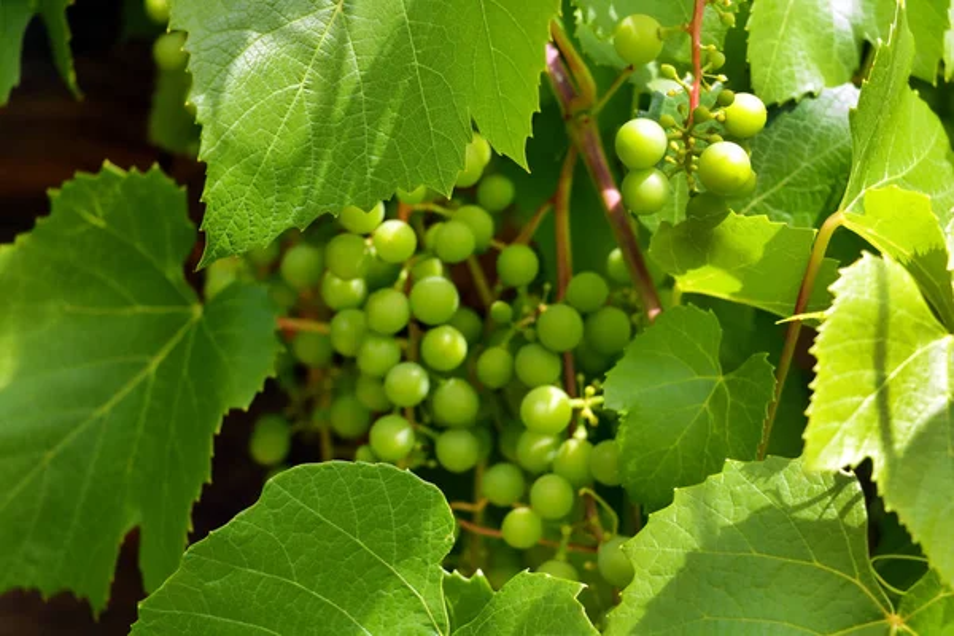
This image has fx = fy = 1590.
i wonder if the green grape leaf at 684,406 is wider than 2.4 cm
yes
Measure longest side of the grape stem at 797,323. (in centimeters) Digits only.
5.9
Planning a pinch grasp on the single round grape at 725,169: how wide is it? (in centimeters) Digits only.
1.2
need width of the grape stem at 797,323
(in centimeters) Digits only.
0.2
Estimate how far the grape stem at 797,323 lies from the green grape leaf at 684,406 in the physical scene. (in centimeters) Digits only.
3.4
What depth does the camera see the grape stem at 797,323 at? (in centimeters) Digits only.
37.5
